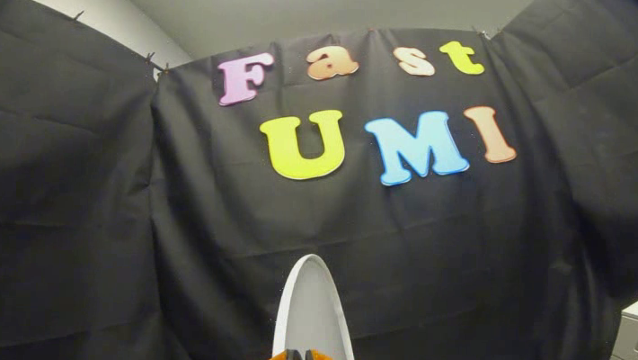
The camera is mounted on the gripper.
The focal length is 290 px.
The point at (530, 282) vs the point at (48, 274): is the first one farther from the camera?
Yes.
What is the depth value of the point at (427, 37)? (in millimeters)
Roughly 1296 mm.
Distance of the point at (370, 224) from the lens? (in millimeters)
Roughly 1014 mm.
